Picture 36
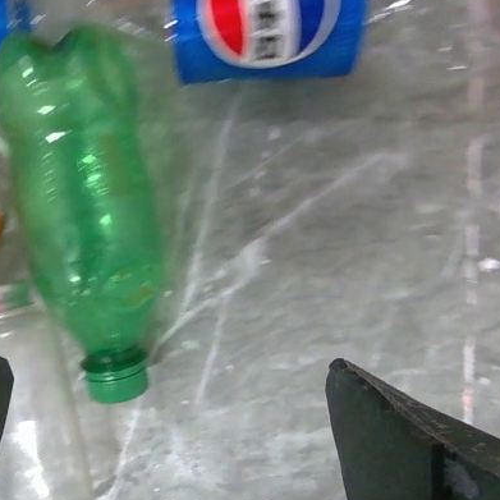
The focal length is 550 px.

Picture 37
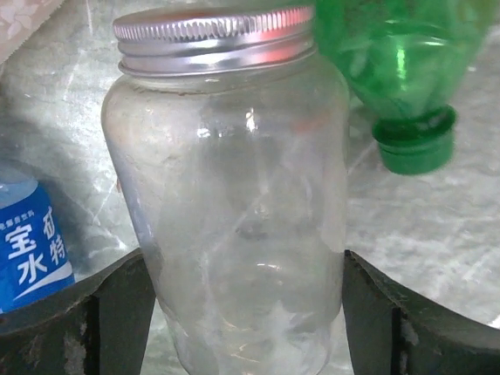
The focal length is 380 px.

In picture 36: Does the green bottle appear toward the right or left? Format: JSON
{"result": "left"}

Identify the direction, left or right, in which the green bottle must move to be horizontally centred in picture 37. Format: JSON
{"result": "left"}

